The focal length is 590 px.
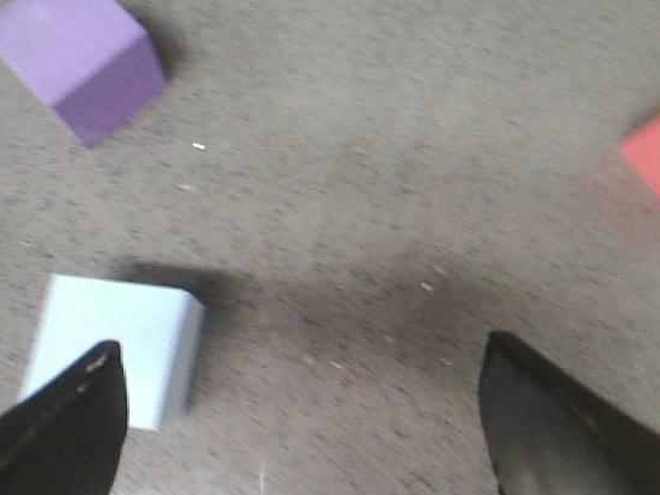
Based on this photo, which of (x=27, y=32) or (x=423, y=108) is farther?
(x=423, y=108)

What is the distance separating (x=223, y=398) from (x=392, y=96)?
199mm

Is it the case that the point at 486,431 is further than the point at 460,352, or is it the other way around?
the point at 460,352

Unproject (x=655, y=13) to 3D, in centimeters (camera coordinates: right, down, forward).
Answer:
(20.6, -14.8, 38.3)

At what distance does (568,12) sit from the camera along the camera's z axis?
379mm

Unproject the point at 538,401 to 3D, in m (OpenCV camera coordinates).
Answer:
(0.032, 0.023, 0.095)

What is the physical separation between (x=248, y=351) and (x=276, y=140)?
12.2cm

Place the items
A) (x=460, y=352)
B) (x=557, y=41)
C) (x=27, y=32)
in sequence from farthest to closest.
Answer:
(x=557, y=41), (x=460, y=352), (x=27, y=32)

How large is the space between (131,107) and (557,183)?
250mm

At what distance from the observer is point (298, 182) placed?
1.125ft

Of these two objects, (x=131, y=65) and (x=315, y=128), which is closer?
(x=131, y=65)

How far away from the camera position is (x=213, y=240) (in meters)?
0.332

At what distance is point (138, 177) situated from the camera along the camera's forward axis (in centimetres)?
33.6

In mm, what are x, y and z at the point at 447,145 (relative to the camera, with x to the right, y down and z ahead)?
(69, -60, 354)

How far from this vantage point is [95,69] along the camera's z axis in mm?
285

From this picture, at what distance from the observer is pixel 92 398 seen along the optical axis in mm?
96

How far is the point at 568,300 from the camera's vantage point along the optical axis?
340mm

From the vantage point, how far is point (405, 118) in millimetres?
356

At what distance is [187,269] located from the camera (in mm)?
327

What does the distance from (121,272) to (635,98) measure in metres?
0.320

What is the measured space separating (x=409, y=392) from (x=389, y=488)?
0.048 m

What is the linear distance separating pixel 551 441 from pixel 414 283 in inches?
9.62

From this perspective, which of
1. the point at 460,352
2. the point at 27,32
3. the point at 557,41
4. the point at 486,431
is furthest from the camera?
the point at 557,41
